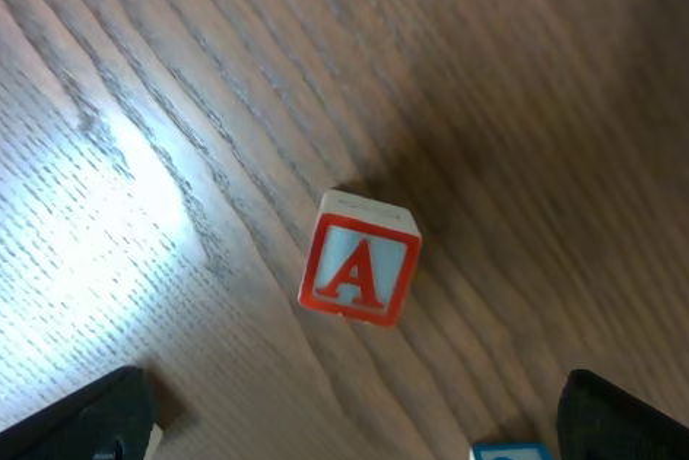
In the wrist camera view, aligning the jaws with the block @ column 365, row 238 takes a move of 0.5 centimeters right and 1.1 centimeters up.
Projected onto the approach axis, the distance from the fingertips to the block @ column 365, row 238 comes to 4.7 centimeters.
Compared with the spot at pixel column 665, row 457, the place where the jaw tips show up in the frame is higher.
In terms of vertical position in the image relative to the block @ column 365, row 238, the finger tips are further down.
